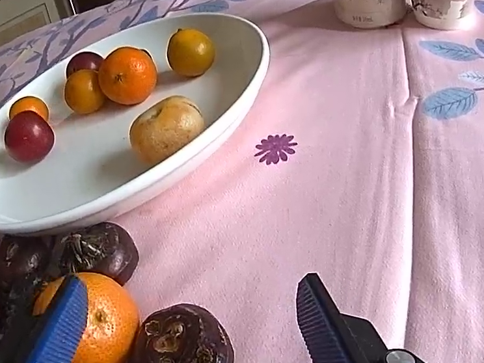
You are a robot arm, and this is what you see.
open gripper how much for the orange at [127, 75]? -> Approx. 4.4 centimetres
